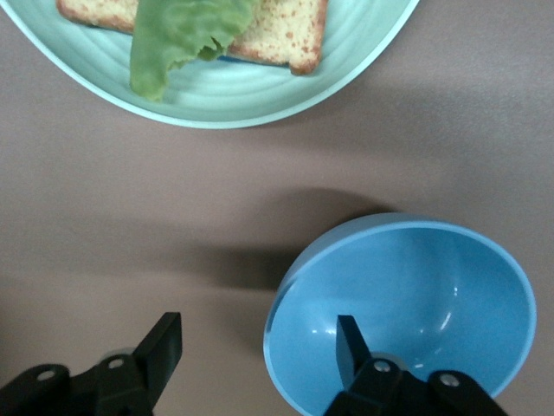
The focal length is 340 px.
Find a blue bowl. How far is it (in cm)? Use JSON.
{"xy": [437, 298], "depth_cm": 21.1}
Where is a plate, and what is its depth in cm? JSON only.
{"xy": [223, 93], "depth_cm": 16.9}
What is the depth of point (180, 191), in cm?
19.8
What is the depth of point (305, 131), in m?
0.18
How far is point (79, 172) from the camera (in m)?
0.19
